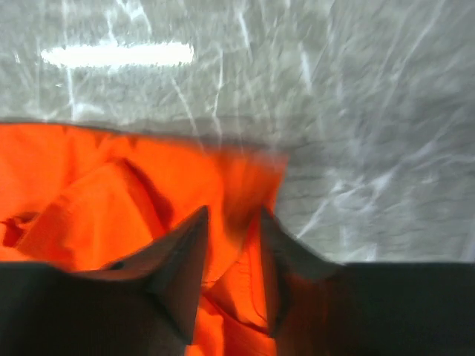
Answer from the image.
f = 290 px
I need to move sideways to line up with the cloth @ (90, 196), and the move is 9.6 centimetres left.
The camera depth at the cloth is 19.2 centimetres.
